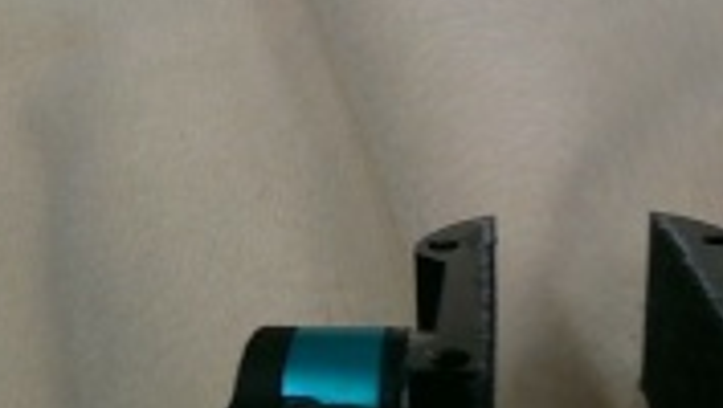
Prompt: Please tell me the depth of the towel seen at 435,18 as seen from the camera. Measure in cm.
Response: It's roughly 17.7 centimetres from the lens.

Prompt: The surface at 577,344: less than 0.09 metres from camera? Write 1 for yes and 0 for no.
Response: 0

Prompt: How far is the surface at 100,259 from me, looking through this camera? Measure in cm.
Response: 18.2 centimetres, roughly.

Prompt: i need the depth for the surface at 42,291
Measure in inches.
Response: About 7.4 inches from the camera.

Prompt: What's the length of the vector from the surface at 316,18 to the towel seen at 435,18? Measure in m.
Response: They're about 0.034 metres apart.

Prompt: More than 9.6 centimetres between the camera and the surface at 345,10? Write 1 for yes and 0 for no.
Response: 1

